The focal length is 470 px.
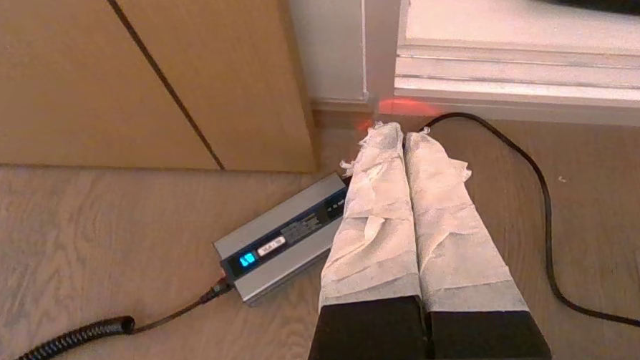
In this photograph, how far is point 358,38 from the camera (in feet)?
2.140

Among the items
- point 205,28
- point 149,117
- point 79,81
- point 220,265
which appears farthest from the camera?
point 220,265

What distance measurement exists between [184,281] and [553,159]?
2.115 ft

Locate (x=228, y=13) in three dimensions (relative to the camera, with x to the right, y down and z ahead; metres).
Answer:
(-0.089, -0.163, 0.457)

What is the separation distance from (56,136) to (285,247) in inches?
14.90

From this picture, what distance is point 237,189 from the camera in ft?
2.631

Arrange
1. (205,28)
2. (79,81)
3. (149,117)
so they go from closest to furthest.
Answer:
(205,28), (79,81), (149,117)

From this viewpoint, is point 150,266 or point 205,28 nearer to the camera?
point 205,28

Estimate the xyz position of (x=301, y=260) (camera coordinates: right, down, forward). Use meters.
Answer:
(-0.028, 0.117, 0.694)

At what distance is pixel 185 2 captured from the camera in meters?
0.447

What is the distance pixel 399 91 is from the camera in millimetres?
791

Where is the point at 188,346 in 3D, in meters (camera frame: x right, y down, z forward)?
(-0.192, 0.243, 0.708)

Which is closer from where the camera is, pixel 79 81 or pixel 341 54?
pixel 79 81

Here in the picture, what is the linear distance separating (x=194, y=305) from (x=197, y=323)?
3.7 centimetres

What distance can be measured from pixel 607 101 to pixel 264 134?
0.572m

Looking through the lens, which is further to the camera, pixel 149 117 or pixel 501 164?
pixel 501 164

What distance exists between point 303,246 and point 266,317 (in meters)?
0.121

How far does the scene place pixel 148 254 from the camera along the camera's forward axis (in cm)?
76.9

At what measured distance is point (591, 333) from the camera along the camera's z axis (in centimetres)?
66.5

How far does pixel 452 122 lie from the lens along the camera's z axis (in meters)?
0.822

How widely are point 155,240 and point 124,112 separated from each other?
0.768 ft

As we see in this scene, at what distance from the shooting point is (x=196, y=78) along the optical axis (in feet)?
1.837

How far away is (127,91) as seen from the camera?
0.594 m
